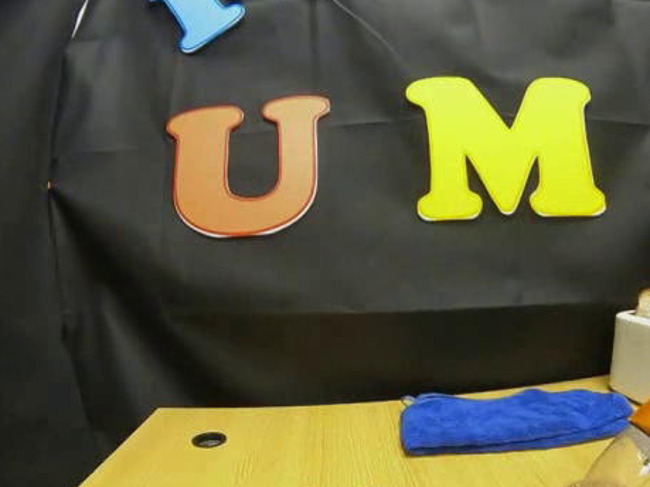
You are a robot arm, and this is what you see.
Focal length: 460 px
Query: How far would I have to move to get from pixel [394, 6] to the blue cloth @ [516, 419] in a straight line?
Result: about 88.3 cm
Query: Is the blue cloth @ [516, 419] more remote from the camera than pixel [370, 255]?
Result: no
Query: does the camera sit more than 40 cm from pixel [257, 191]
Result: yes
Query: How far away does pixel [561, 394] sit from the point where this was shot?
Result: about 59.6 cm
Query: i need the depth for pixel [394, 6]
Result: about 80.7 cm
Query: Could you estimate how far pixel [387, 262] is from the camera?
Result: about 74.5 cm
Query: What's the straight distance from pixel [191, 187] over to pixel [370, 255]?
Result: about 35.5 cm
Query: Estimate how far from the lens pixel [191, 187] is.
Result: about 80.7 cm
